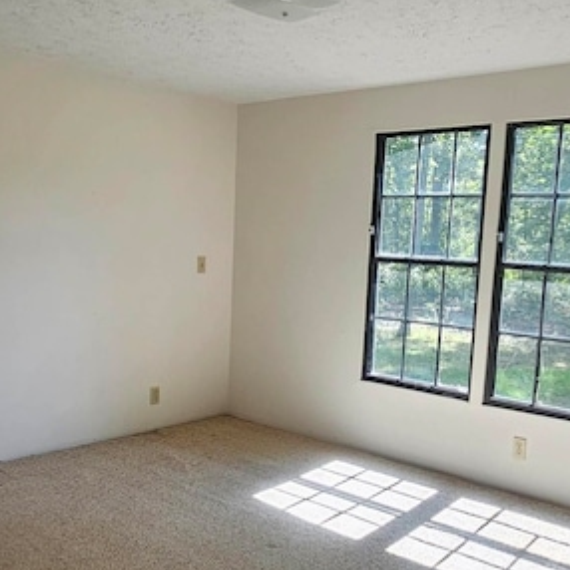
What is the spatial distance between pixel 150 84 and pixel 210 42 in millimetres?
1124

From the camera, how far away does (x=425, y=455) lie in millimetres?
3827

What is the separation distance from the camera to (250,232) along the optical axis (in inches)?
188

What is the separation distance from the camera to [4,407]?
3827 mm

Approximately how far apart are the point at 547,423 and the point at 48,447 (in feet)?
9.49

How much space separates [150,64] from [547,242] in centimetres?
236

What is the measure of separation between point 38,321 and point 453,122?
2641mm

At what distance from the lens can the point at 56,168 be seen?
12.9 feet

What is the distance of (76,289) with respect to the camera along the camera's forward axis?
13.4 ft

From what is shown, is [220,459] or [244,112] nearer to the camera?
[220,459]

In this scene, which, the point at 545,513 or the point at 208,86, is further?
the point at 208,86

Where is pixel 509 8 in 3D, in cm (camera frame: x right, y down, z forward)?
(88, -107, 258)

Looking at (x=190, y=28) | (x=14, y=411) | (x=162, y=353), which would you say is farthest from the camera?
(x=162, y=353)

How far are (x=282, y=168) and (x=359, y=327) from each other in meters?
1.24

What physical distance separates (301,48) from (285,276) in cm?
168

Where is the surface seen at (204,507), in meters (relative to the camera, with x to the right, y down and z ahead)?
(-0.39, 1.11, 3.24)

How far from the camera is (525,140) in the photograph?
3.48 meters

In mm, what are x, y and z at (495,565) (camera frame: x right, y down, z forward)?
(900, 1198, 2678)

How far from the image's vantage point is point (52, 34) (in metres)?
3.30

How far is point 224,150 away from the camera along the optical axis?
479cm

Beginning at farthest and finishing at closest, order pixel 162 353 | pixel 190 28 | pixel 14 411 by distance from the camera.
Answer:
pixel 162 353 > pixel 14 411 > pixel 190 28

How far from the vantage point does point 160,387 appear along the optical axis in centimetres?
457

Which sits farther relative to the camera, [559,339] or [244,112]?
[244,112]
